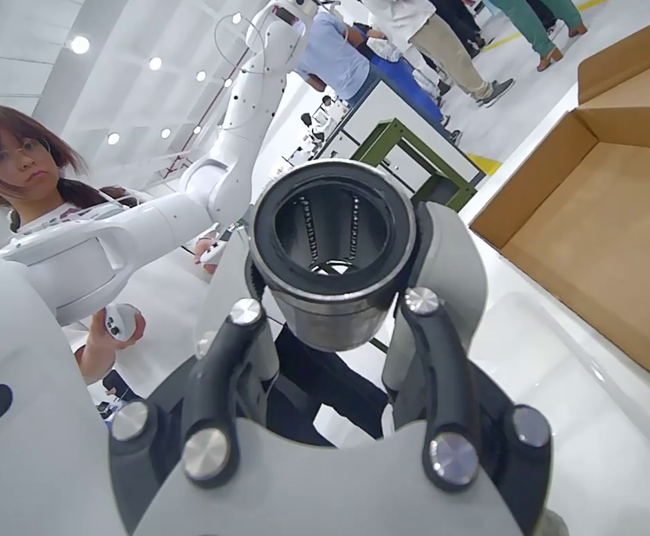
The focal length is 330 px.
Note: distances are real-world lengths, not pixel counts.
straight-line distance pixel 167,244 to pixel 580,474 - 59 centimetres
sensor-to-pixel 167,244 distance - 55 centimetres
distance from pixel 587,408 to pixel 504,345 - 12 centimetres
nearer of pixel 484,245 and pixel 504,345 - pixel 504,345
